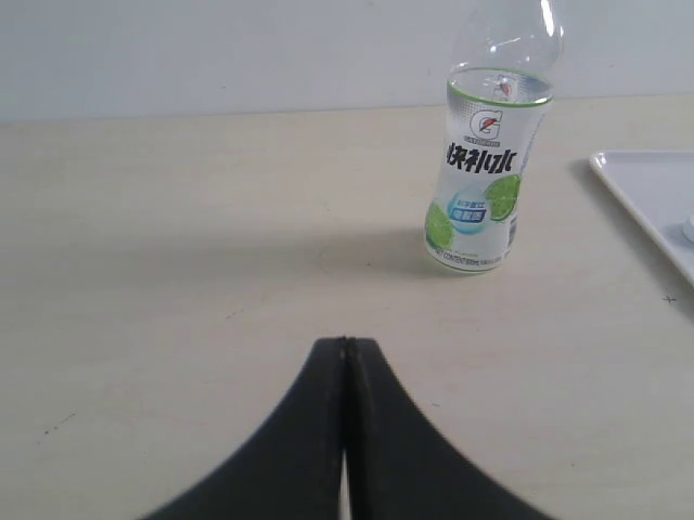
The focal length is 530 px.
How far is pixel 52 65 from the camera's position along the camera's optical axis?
576mm

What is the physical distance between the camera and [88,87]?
59.7 cm

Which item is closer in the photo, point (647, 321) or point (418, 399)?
point (418, 399)

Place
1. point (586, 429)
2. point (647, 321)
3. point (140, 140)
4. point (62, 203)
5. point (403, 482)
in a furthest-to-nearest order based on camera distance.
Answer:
point (140, 140)
point (62, 203)
point (647, 321)
point (586, 429)
point (403, 482)

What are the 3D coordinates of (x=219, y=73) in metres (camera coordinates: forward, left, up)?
(0.611, 0.143, 0.186)

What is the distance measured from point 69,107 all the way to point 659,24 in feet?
2.332

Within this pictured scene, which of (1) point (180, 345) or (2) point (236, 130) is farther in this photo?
(2) point (236, 130)

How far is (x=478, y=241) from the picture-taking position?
1.296 feet

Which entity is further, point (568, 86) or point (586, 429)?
point (568, 86)

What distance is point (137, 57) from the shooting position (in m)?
0.586

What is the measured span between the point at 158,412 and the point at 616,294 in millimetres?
325

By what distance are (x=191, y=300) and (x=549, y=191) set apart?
0.347 meters

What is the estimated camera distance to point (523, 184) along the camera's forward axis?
1.724 feet

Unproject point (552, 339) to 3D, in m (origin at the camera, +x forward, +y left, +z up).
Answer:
(0.359, -0.139, -0.069)

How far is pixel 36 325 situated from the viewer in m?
0.356

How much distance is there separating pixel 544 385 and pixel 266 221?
0.836ft

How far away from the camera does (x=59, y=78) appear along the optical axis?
1.922ft

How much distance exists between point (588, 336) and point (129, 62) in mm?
526

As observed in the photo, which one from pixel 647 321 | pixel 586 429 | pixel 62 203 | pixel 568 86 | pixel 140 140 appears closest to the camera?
pixel 586 429

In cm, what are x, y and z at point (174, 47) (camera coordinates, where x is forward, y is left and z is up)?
(58.5, 18.6, 20.6)

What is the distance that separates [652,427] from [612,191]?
10.64 inches

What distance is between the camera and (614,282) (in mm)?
409

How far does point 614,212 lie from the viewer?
488 mm
